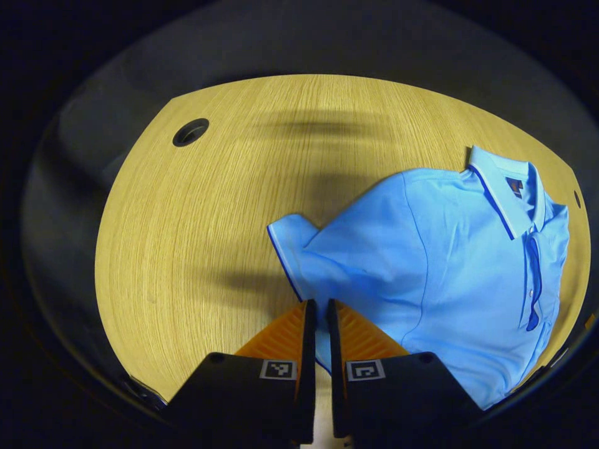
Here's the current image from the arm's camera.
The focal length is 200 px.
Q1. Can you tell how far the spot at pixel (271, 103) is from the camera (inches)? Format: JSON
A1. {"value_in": 8.2}

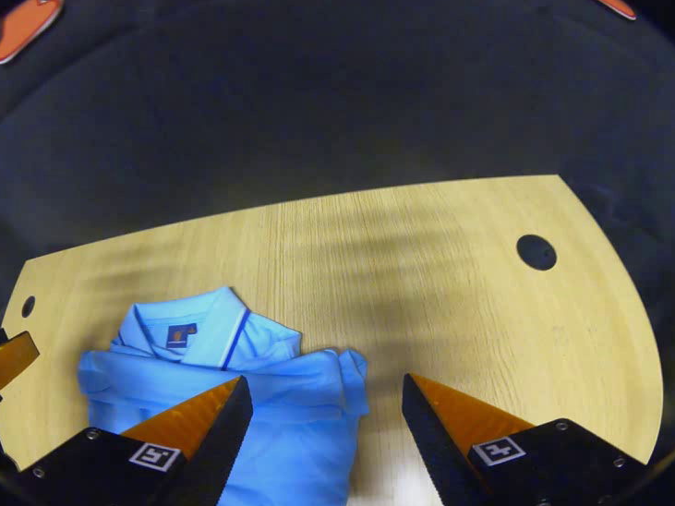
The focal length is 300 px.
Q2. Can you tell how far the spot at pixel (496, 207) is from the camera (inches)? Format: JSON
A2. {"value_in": 12.8}

